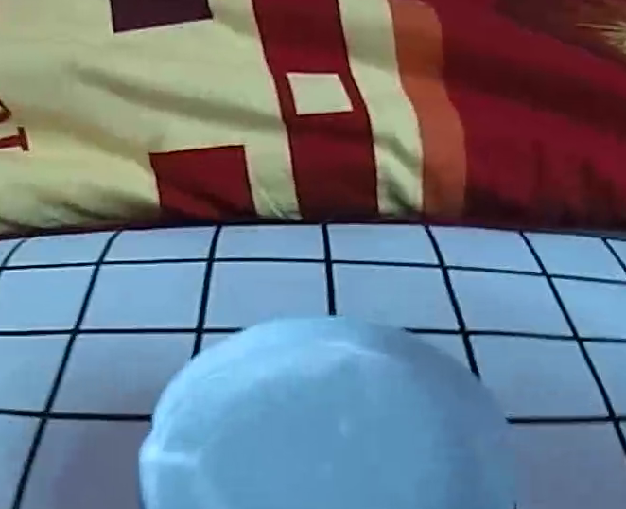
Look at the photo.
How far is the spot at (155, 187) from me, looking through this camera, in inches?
About 10.3 in.
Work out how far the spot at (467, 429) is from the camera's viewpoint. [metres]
About 0.094 m.
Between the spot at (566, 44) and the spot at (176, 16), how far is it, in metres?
About 0.190 m.
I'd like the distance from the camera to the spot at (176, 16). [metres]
About 0.248 m.
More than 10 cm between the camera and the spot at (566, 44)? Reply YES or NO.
YES.
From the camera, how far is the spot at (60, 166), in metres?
About 0.258 m.
